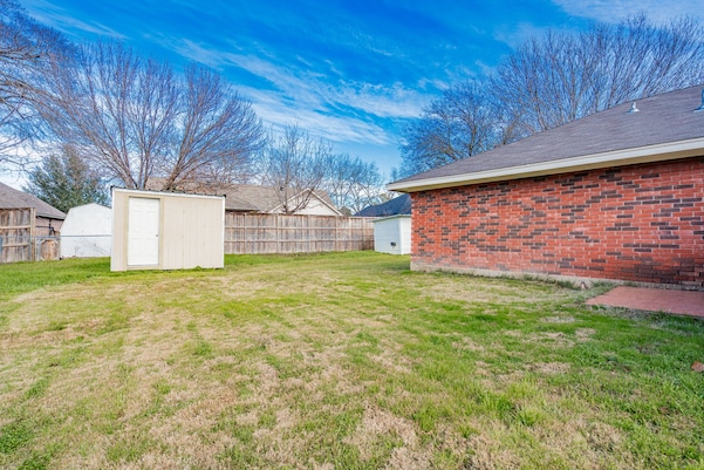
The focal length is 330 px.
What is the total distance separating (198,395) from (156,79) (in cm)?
1579

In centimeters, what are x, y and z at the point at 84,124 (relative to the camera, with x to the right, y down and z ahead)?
(-953, -393, 1189)

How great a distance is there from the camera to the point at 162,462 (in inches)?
58.0

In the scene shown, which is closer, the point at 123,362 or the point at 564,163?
the point at 123,362

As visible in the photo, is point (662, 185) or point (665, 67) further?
point (665, 67)

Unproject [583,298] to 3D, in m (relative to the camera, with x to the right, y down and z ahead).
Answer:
(3.20, 0.87, 4.59)

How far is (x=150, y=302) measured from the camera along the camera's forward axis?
16.7ft

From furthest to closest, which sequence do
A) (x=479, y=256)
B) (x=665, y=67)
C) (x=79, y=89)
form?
(x=665, y=67), (x=79, y=89), (x=479, y=256)

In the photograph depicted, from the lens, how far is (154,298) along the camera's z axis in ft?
17.9

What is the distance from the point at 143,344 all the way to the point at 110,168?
14.0m

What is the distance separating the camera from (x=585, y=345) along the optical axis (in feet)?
8.98

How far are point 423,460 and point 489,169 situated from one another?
6278mm

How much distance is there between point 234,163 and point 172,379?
1521 cm

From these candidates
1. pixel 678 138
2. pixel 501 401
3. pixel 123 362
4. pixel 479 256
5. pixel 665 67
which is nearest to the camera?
pixel 501 401

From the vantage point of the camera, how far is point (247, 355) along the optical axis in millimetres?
2768

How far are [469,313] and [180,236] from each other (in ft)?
27.8

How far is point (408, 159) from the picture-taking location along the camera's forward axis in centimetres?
2271

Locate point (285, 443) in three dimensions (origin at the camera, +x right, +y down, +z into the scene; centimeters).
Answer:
(-32, 99, 158)

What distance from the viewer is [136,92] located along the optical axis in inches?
542

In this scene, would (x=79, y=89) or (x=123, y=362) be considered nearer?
(x=123, y=362)

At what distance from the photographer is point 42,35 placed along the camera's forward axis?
6.03 metres

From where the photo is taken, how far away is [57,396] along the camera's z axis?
211 centimetres

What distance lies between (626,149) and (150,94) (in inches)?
632
